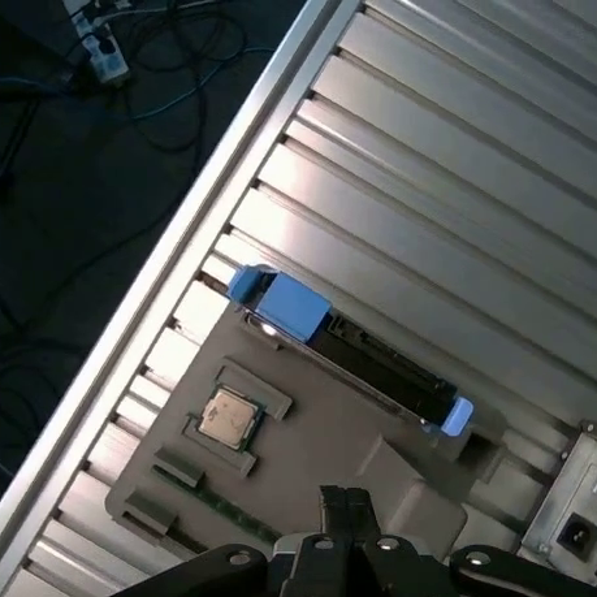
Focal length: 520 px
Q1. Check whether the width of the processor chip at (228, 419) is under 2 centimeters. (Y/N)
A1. N.

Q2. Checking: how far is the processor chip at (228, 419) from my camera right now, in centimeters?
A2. 35.2 centimeters.

